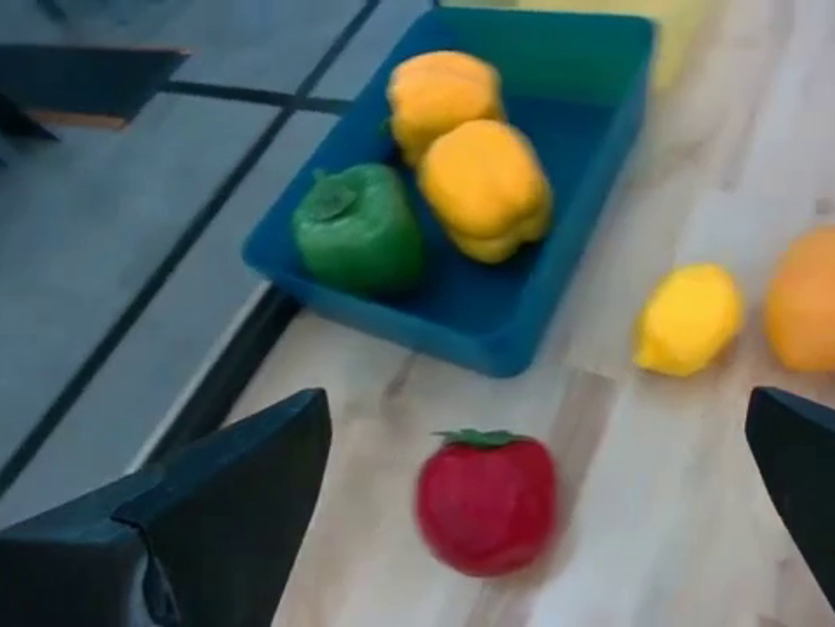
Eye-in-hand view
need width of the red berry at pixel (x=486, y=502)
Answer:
A gripper closing on the red berry at pixel (x=486, y=502) needs an opening of about 62 millimetres.
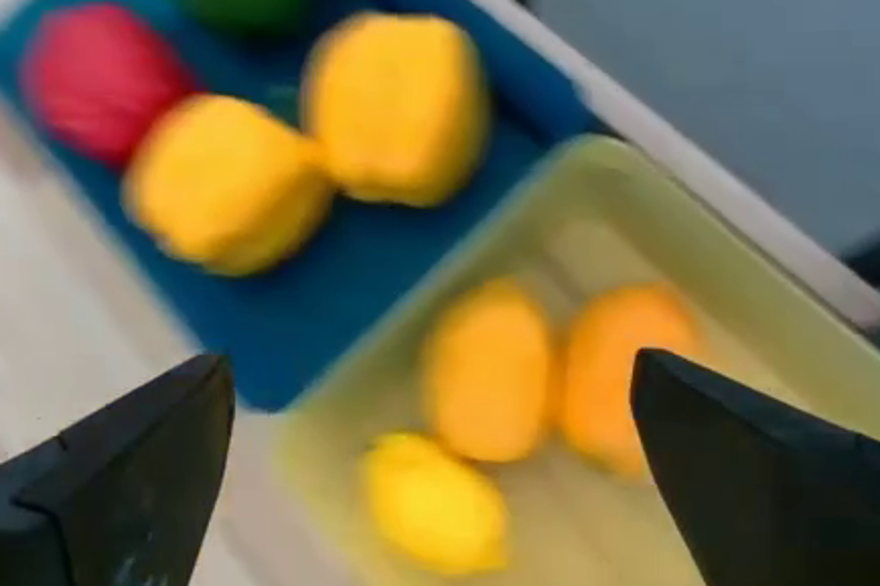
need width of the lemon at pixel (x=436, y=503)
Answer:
A gripper closing on the lemon at pixel (x=436, y=503) needs an opening of about 43 millimetres.
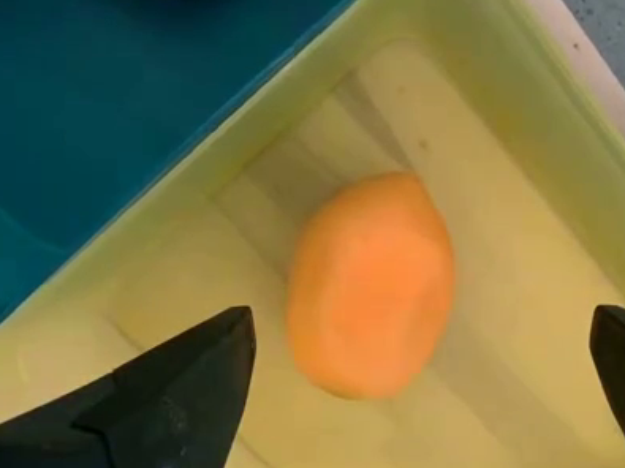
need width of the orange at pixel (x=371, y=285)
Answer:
A gripper closing on the orange at pixel (x=371, y=285) needs an opening of about 52 millimetres.
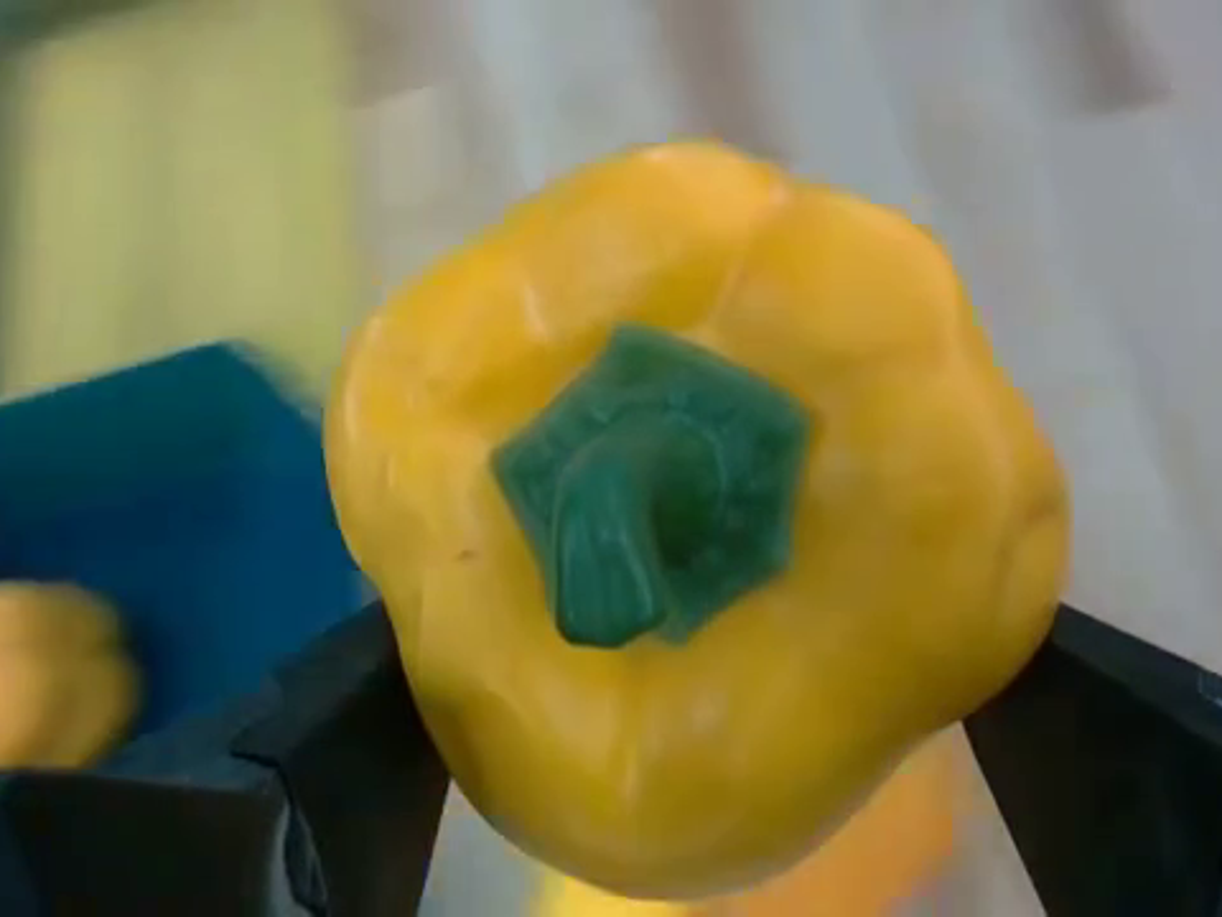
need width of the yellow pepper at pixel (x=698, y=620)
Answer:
A gripper closing on the yellow pepper at pixel (x=698, y=620) needs an opening of about 61 millimetres.
